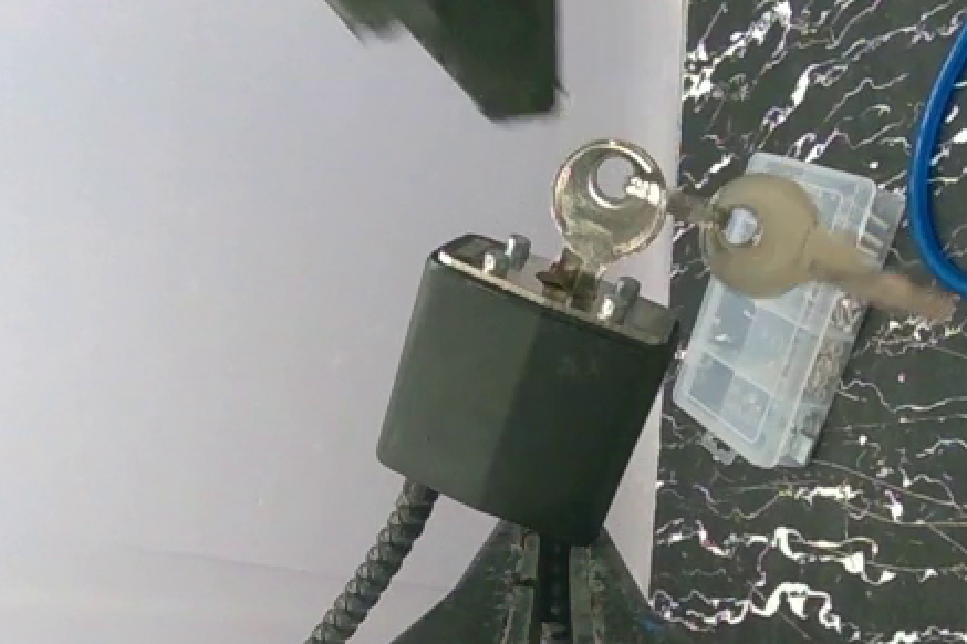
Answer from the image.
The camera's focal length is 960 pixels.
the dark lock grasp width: 1.3 in
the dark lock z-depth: 4.8 in
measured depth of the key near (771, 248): 5.0 in
